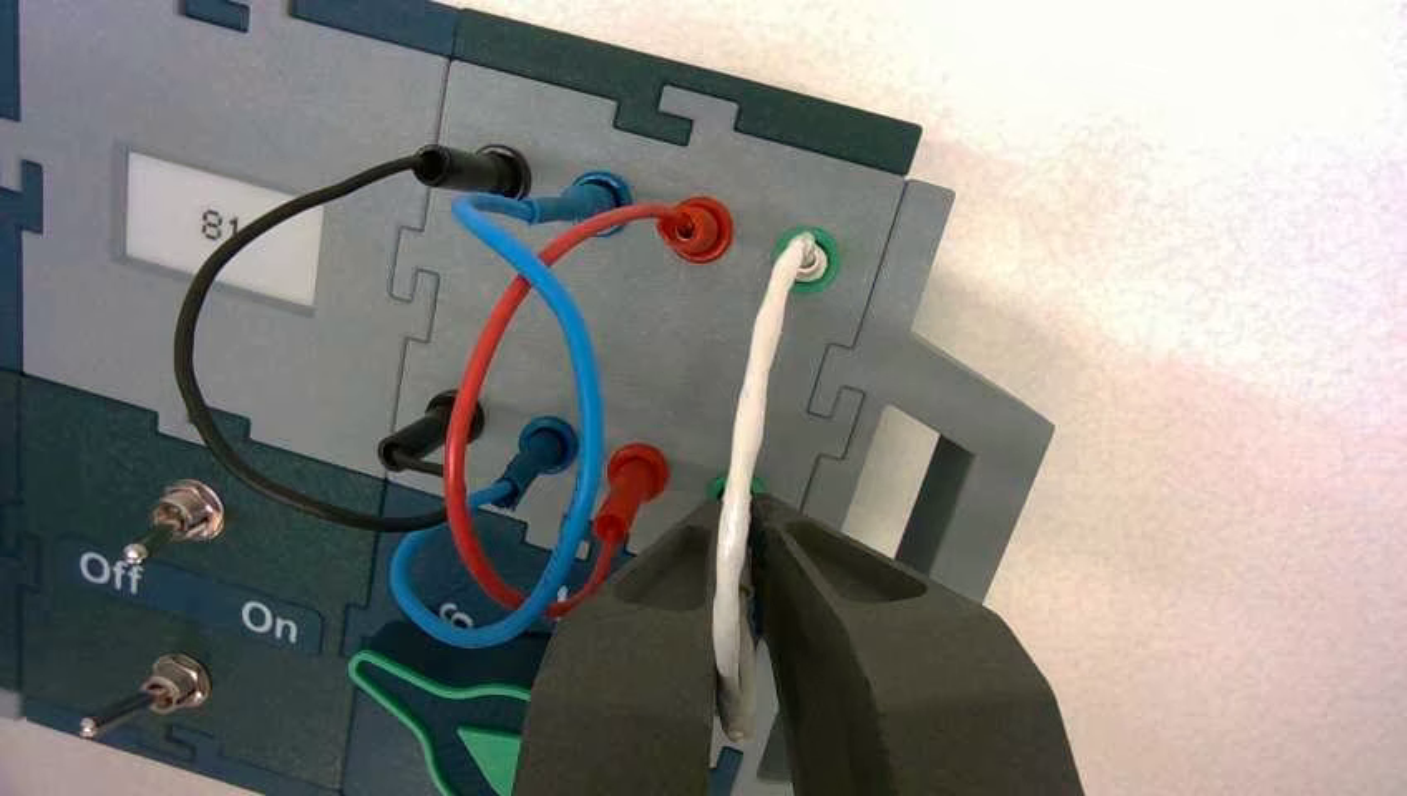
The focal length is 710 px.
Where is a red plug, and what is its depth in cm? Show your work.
Pixel: (696, 231)
Endpoints: (676, 206), (723, 253)
Size in pixels = sqrt((723 - 676)^2 + (253 - 206)^2) = 66 px
True size: about 1.4 cm
Distance = focal length * true size / size in pixels = 710 * 1.4 / 66 = 15.1 cm
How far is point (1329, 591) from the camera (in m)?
0.238
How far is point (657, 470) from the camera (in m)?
0.162
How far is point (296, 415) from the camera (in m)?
0.177
